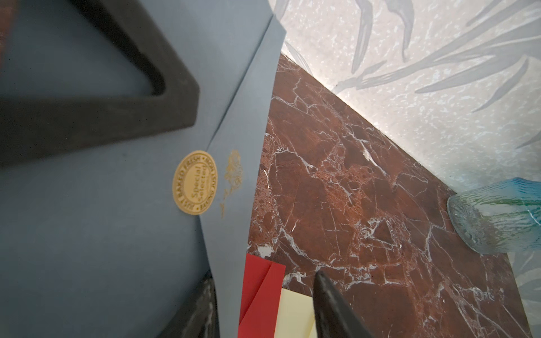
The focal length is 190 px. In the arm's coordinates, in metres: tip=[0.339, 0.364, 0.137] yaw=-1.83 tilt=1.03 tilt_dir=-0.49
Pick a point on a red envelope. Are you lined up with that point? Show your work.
Red envelope: pixel (263, 272)
Going straight down, the gripper lands at: (221, 282)
Offset right in the picture ~ 0.048 m
Offset up in the picture ~ 0.010 m
Picture right, in the arm's axes = (cos(yaw), sin(yaw)) = (cos(-1.83), sin(-1.83)) = (-0.256, -0.967)
Picture up, in the arm's axes = (-sin(yaw), cos(yaw)) = (0.967, -0.256)
Move = offset right * picture right + offset up * picture up = 0.048 * (-0.256, -0.967) + 0.010 * (0.967, -0.256) = (-0.003, -0.049) m
Goal = tip + move = (0.339, 0.364) + (-0.003, -0.049) = (0.336, 0.315) m
Length of the move = sqrt((-0.003)**2 + (-0.049)**2) = 0.049 m
Lined up (within 0.02 m)? 0.049 >= 0.02, so no
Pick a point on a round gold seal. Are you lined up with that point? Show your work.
Round gold seal: pixel (196, 175)
Going straight down, the gripper lands at: (221, 282)
Offset right in the picture ~ -0.040 m
Offset up in the picture ~ 0.033 m
Picture right, in the arm's axes = (cos(yaw), sin(yaw)) = (cos(-1.83), sin(-1.83)) = (-0.256, -0.967)
Picture up, in the arm's axes = (-sin(yaw), cos(yaw)) = (0.967, -0.256)
Move = offset right * picture right + offset up * picture up = -0.040 * (-0.256, -0.967) + 0.033 * (0.967, -0.256) = (0.042, 0.030) m
Goal = tip + move = (0.339, 0.364) + (0.042, 0.030) = (0.381, 0.394) m
Length of the move = sqrt(0.042**2 + 0.030**2) = 0.052 m
Lined up (within 0.02 m)? 0.052 >= 0.02, so no
